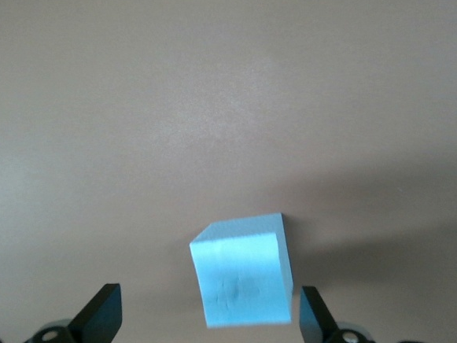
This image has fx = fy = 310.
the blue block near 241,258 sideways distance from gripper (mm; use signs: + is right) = 16
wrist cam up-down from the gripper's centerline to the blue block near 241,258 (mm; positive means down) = -11
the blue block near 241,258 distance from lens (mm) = 184
